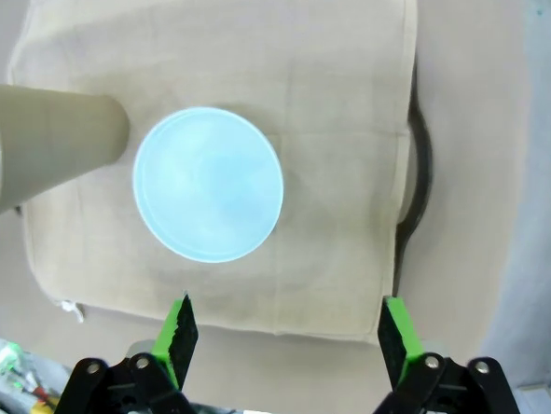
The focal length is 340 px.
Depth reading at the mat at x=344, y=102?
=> ~10.1 inches
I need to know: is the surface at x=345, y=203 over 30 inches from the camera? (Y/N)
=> N
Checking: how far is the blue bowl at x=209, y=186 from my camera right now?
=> ~9.5 inches
